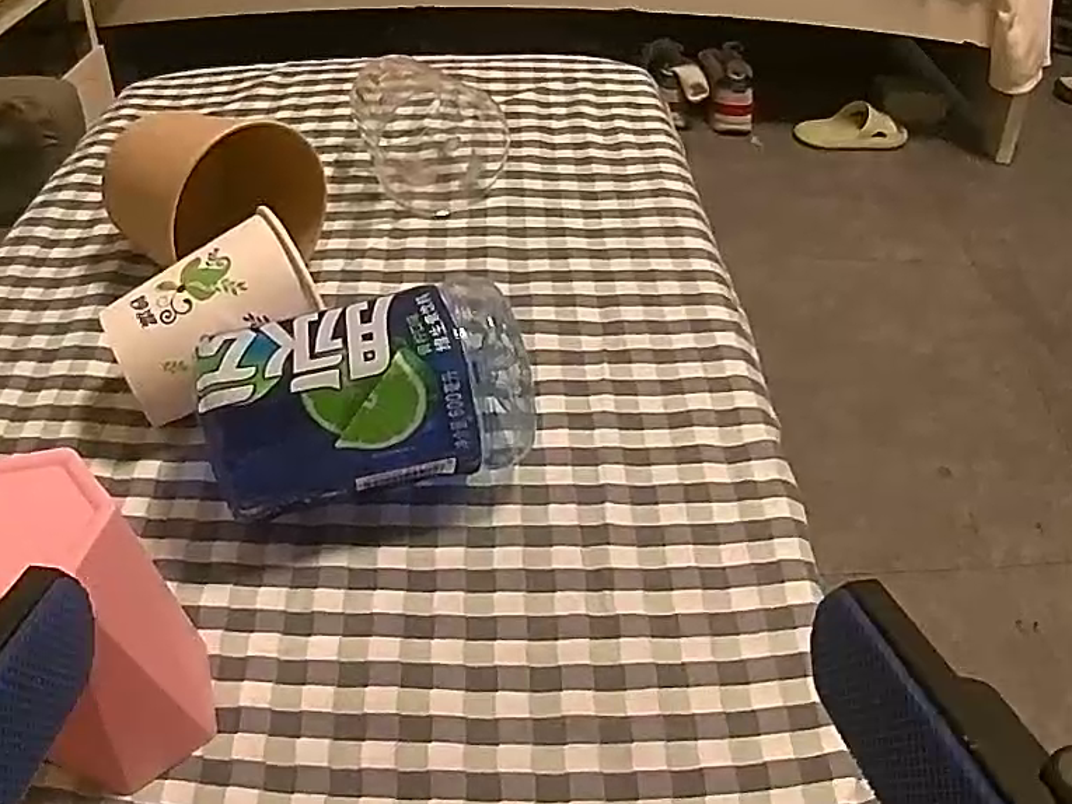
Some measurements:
- depth at the pink hexagonal cup at <24, 511>: 19.1 cm
- closer one (the brown paper cup at <180, 189>, the blue bottle): the blue bottle
- the blue bottle grasp width: 6.3 cm
- the blue bottle longest visible dimension: 11.2 cm
